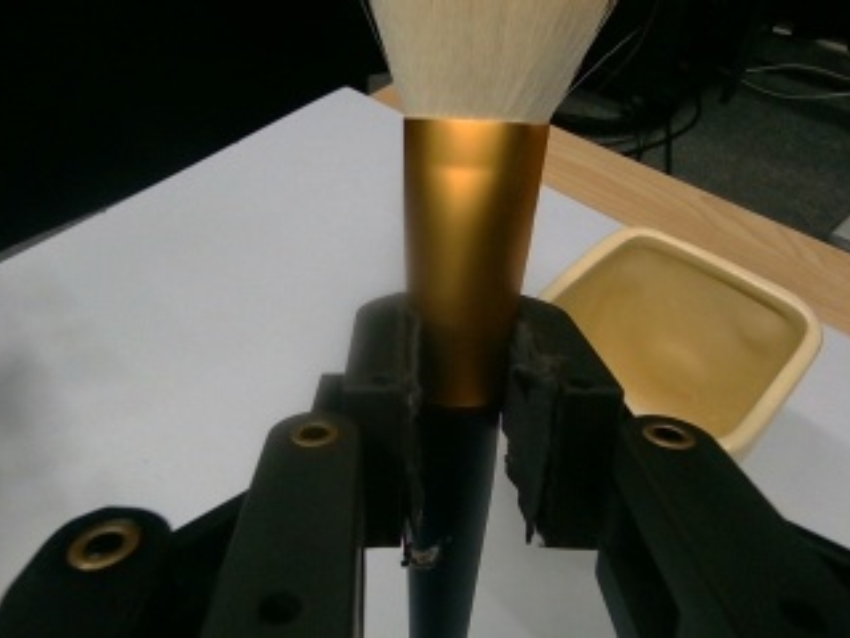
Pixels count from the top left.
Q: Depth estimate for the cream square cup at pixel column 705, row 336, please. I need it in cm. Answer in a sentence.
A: It's 24.0 centimetres away.
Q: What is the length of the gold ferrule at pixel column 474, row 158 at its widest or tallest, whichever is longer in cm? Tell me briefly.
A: Maybe 4.0 centimetres.
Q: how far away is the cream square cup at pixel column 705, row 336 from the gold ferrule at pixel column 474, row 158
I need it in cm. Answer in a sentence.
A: I get 20.9 centimetres.
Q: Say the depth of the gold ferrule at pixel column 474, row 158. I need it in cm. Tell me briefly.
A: Approximately 7.0 centimetres.
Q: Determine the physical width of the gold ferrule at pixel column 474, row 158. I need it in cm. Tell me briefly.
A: roughly 1.6 centimetres
